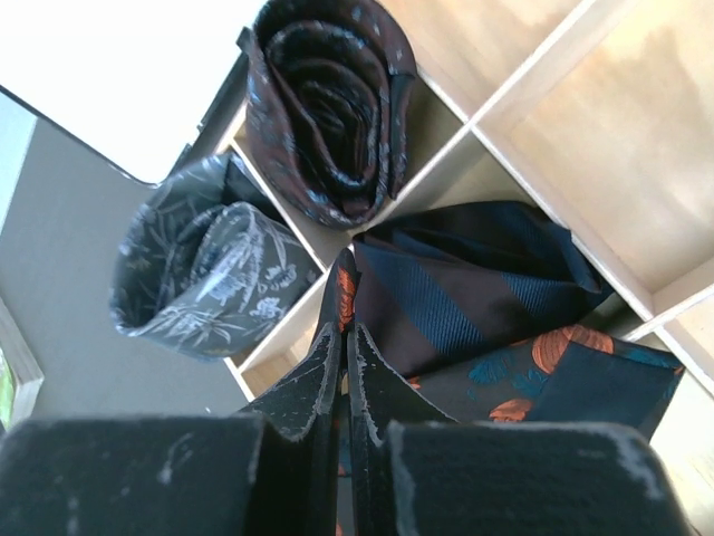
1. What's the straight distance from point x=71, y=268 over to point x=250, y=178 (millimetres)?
364
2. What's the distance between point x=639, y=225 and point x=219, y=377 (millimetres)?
337
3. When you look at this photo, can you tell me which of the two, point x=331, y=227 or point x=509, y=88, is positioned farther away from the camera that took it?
point x=331, y=227
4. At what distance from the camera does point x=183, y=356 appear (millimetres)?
414
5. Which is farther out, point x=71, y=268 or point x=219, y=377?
point x=71, y=268
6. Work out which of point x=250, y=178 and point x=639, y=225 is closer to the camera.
point x=639, y=225
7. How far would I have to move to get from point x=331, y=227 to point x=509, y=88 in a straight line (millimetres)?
110
